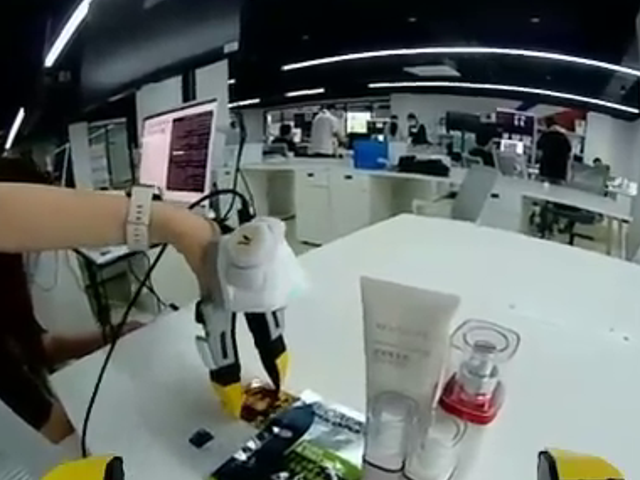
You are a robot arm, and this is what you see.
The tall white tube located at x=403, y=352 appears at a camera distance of 20.1 centimetres.
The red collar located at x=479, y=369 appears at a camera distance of 18.0 centimetres.
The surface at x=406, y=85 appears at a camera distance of 513.1 centimetres.
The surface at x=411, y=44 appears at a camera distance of 416.4 centimetres.
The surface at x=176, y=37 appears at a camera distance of 55.6 centimetres.
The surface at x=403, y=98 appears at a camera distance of 521.5 centimetres.
